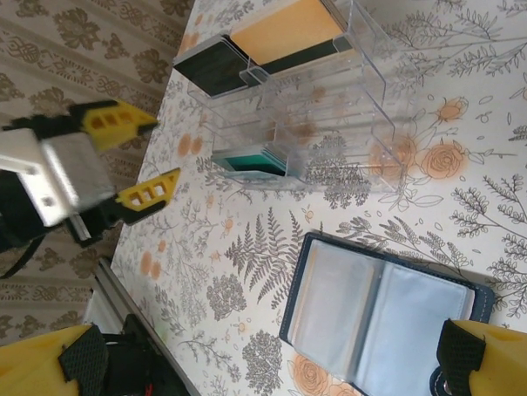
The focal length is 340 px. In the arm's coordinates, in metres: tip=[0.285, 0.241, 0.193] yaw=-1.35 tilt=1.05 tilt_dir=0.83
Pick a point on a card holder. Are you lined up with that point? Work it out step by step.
Card holder: pixel (380, 323)
Spot straight below the gripper: (474, 332)
Offset right in the image ≈ -0.059 m
Offset up in the image ≈ 0.008 m
Image right, in the arm's axes = (cos(yaw), sin(yaw)) = (cos(-1.35), sin(-1.35)) = (0.219, -0.976)
Image up, in the arm's axes = (-sin(yaw), cos(yaw)) = (0.976, 0.219)
Move = offset right · image right + offset up · image up = -0.059 · (0.219, -0.976) + 0.008 · (0.976, 0.219) = (-0.005, 0.059) m
New position = tip + move = (0.285, 0.241) + (-0.005, 0.059) = (0.280, 0.300) m
Distance to move = √((-0.005)² + 0.059²) = 0.059 m
Lined up (within 0.02 m)? 0.059 ≥ 0.02, so no
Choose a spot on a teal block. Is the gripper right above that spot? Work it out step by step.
Teal block: pixel (258, 161)
Spot straight below the gripper: (474, 332)
Offset right in the image ≈ -0.143 m
Offset up in the image ≈ 0.158 m
Image right, in the arm's axes = (cos(yaw), sin(yaw)) = (cos(-1.35), sin(-1.35)) = (0.219, -0.976)
Image up, in the arm's axes = (-sin(yaw), cos(yaw)) = (0.976, 0.219)
Move = offset right · image right + offset up · image up = -0.143 · (0.219, -0.976) + 0.158 · (0.976, 0.219) = (0.123, 0.174) m
New position = tip + move = (0.285, 0.241) + (0.123, 0.174) = (0.408, 0.415) m
Distance to move = √(0.123² + 0.174²) = 0.213 m
Lined up (within 0.02 m)? 0.213 ≥ 0.02, so no
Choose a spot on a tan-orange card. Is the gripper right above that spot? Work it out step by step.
Tan-orange card: pixel (288, 30)
Spot straight below the gripper: (474, 332)
Offset right in the image ≈ -0.043 m
Offset up in the image ≈ 0.198 m
Image right, in the arm's axes = (cos(yaw), sin(yaw)) = (cos(-1.35), sin(-1.35)) = (0.219, -0.976)
Image up, in the arm's axes = (-sin(yaw), cos(yaw)) = (0.976, 0.219)
Move = offset right · image right + offset up · image up = -0.043 · (0.219, -0.976) + 0.198 · (0.976, 0.219) = (0.184, 0.085) m
New position = tip + move = (0.285, 0.241) + (0.184, 0.085) = (0.469, 0.326) m
Distance to move = √(0.184² + 0.085²) = 0.203 m
Lined up (within 0.02 m)? 0.203 ≥ 0.02, so no
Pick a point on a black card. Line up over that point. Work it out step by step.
Black card: pixel (209, 65)
Spot straight below the gripper: (474, 332)
Offset right in the image ≈ -0.137 m
Offset up in the image ≈ 0.230 m
Image right, in the arm's axes = (cos(yaw), sin(yaw)) = (cos(-1.35), sin(-1.35)) = (0.219, -0.976)
Image up, in the arm's axes = (-sin(yaw), cos(yaw)) = (0.976, 0.219)
Move = offset right · image right + offset up · image up = -0.137 · (0.219, -0.976) + 0.230 · (0.976, 0.219) = (0.194, 0.184) m
New position = tip + move = (0.285, 0.241) + (0.194, 0.184) = (0.479, 0.425) m
Distance to move = √(0.194² + 0.184²) = 0.267 m
Already lined up (within 0.02 m)? 0.267 ≥ 0.02, so no
